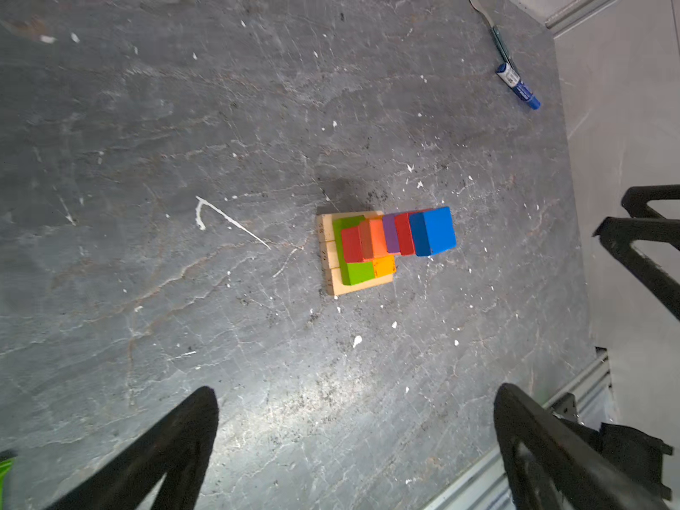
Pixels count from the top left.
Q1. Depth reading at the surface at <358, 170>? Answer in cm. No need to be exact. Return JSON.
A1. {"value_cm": 31}

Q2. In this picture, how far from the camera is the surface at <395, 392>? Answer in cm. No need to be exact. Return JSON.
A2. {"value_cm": 32}

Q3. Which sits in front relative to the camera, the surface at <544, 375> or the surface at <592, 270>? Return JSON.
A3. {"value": "surface at <544, 375>"}

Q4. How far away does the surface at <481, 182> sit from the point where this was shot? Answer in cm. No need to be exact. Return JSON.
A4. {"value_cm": 43}

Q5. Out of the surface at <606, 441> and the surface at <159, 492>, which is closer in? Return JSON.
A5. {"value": "surface at <159, 492>"}

